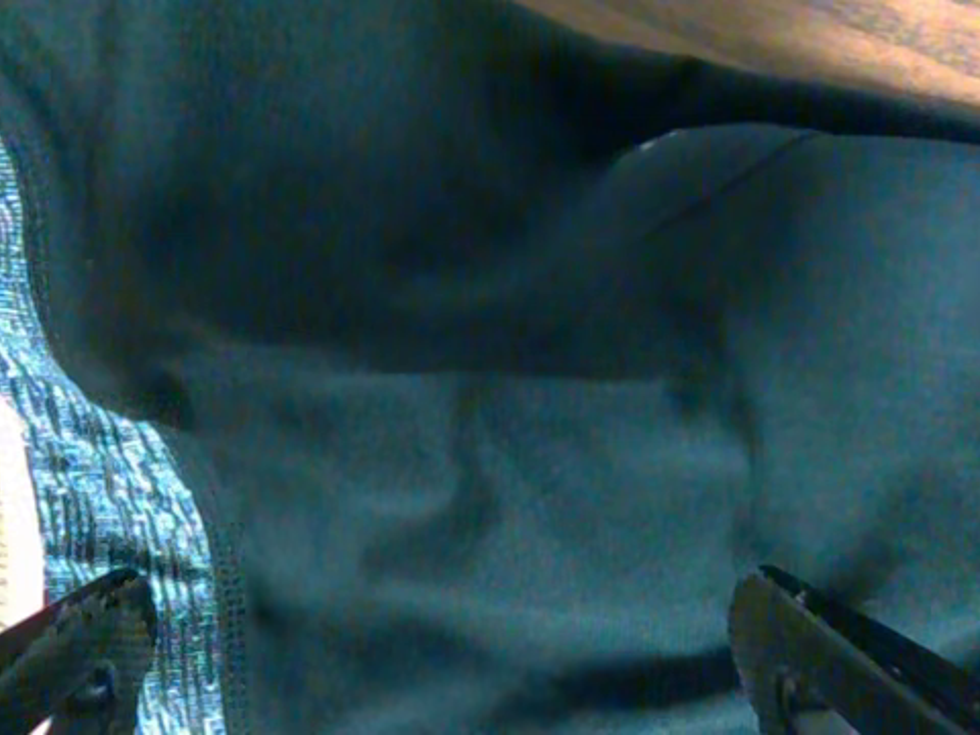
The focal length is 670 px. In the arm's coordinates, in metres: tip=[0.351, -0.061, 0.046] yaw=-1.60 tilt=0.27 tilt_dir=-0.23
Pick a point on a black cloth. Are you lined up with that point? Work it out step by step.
Black cloth: at (584, 323)
Spot straight below the gripper: (429, 481)
Gap right in the picture ~ 0.034 m
Gap up in the picture ~ 0.034 m
Picture right, in the arm's axes = (cos(yaw), sin(yaw)) = (cos(-1.60), sin(-1.60)) = (-0.029, -1.000)
Picture up, in the arm's axes = (-sin(yaw), cos(yaw)) = (1.000, -0.029)
Move = gap right * picture right + gap up * picture up = 0.034 * (-0.029, -1.000) + 0.034 * (1.000, -0.029) = (0.033, -0.035) m
Target = tip + move = (0.351, -0.061) + (0.033, -0.035) = (0.384, -0.096) m
Length of the move = sqrt(0.033**2 + (-0.035)**2) = 0.048 m
Lined up (within 0.02 m)? 0.048 >= 0.02, so no
